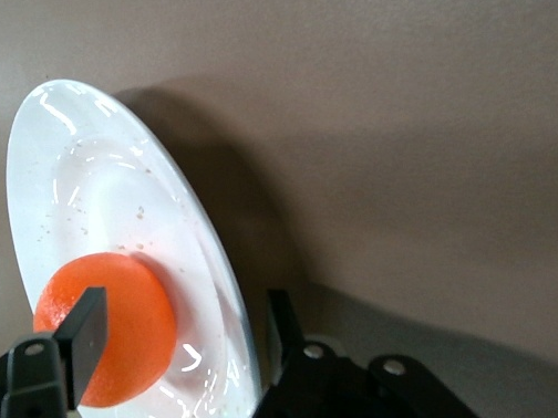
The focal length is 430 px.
<question>To centre the orange at 138,352 in the next shot, should the wrist yaw left or right?</question>
<answer>left</answer>
<question>If the robot was trying to centre the white plate at 94,185, did its aim overshoot to the left?</question>
<answer>no</answer>
